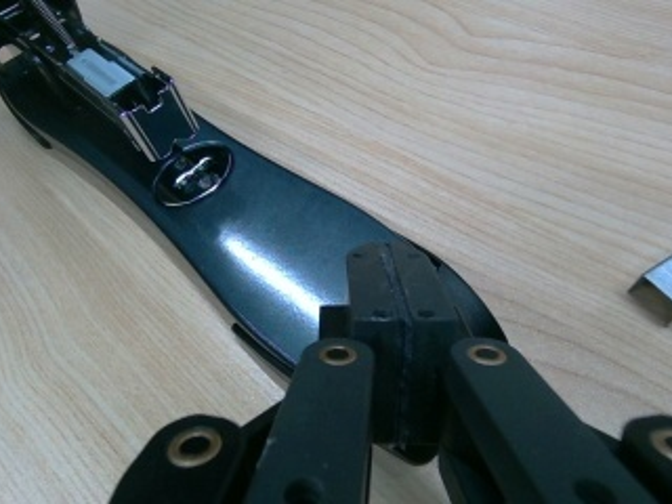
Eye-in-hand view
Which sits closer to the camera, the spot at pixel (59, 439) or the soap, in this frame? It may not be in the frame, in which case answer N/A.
N/A
